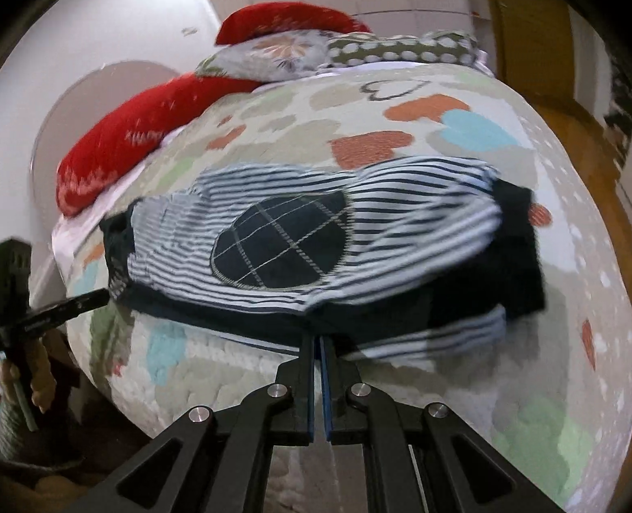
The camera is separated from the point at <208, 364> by 144 millimeters.
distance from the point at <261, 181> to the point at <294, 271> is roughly 96 millimeters
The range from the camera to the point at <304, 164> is 258 millimeters.
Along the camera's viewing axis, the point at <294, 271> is 140 millimeters out.
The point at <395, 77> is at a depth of 387 millimeters.
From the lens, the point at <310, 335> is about 113 millimeters away.
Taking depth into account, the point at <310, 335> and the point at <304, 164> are 200 millimeters apart.
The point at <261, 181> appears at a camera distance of 197 millimeters.
